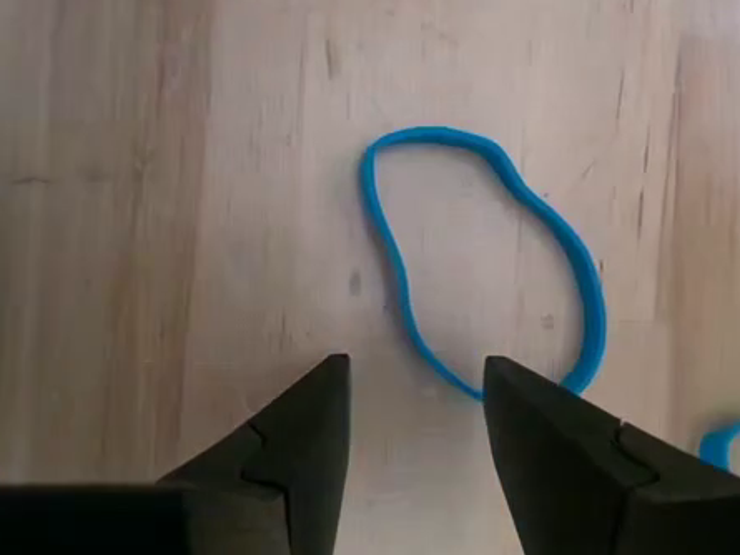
[request] What is the distance between the spot at pixel (458, 426) and the spot at pixel (576, 417), measured point to point in centimetres? Use a full sentence.
[reply] The vector from the spot at pixel (458, 426) to the spot at pixel (576, 417) has a length of 4.4 cm.
[request] Which is closer to where the photo was taken from, the spot at pixel (458, 426) or the spot at pixel (576, 417)? Use a full sentence.
[reply] Measured from the camera, the closer of the spot at pixel (458, 426) and the spot at pixel (576, 417) is the spot at pixel (576, 417).
[request] Would you say the spot at pixel (574, 547) is behind the spot at pixel (35, 191), depth-wise, from the camera's view? Answer yes or no.
[reply] No.
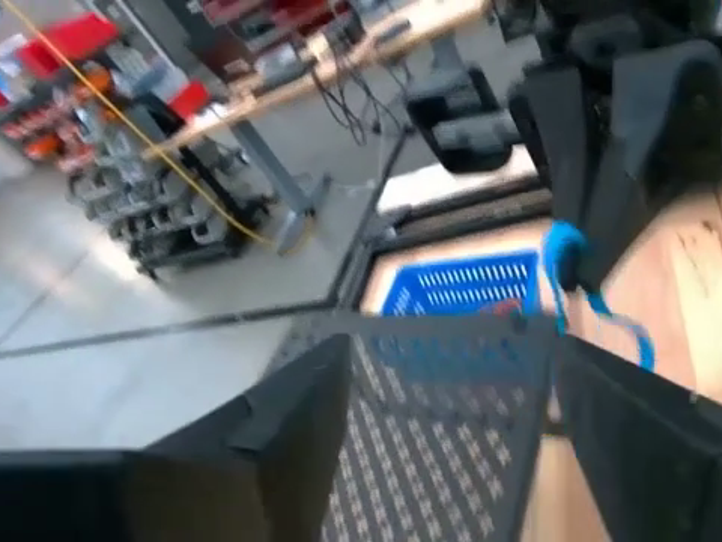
[request] What is the distance between the spot at pixel (360, 282) and the spot at pixel (112, 374), measured point to point in centimetres? Use a full sentence.
[reply] The vector from the spot at pixel (360, 282) to the spot at pixel (112, 374) has a length of 263.0 cm.
[request] Which is closer to where the photo was taken from, the spot at pixel (360, 282) or the spot at pixel (24, 219)? Use a full sentence.
[reply] Measured from the camera, the closer of the spot at pixel (360, 282) and the spot at pixel (24, 219) is the spot at pixel (360, 282).
[request] Would you say the spot at pixel (555, 450) is behind the spot at pixel (112, 374), depth-wise, from the camera's view? Answer yes or no.
[reply] No.
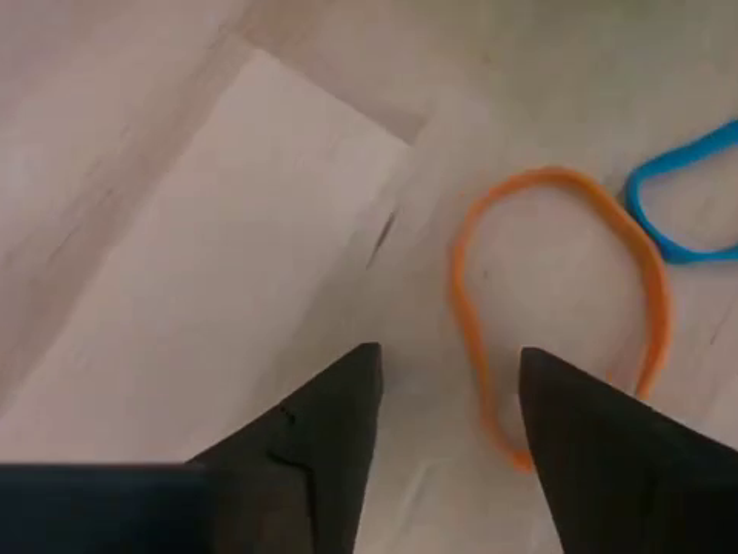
[request] What is the distance between the spot at pixel (292, 165) and the spot at pixel (583, 347), measured point to point in centimetres? Use a full sentence.
[reply] The vector from the spot at pixel (292, 165) to the spot at pixel (583, 347) has a length of 7.5 cm.
